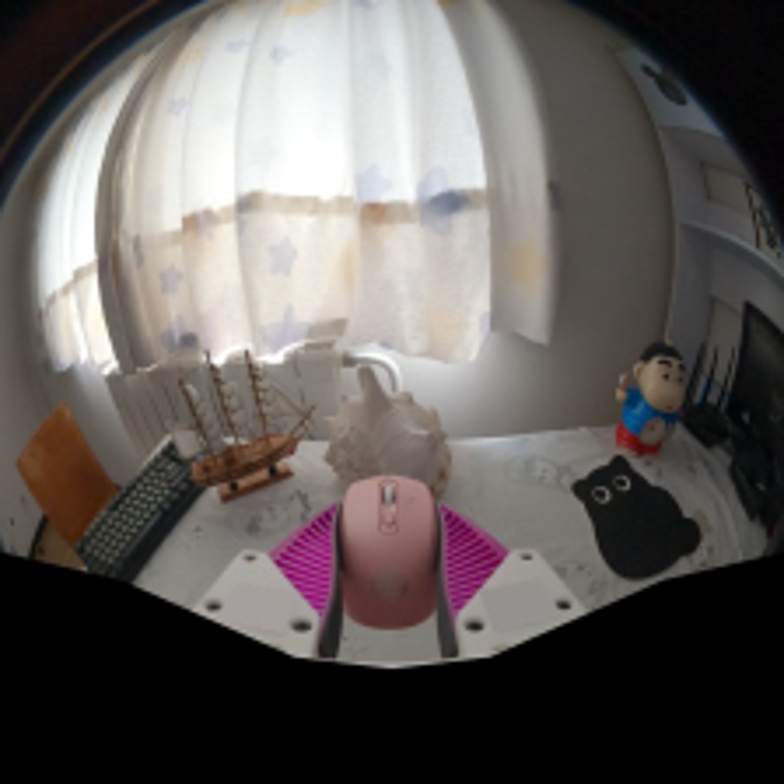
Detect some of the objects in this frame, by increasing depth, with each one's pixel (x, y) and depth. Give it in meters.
1. large white seashell: [376, 432]; 0.386 m
2. wooden model ship: [253, 456]; 0.414 m
3. white radiator: [148, 404]; 0.714 m

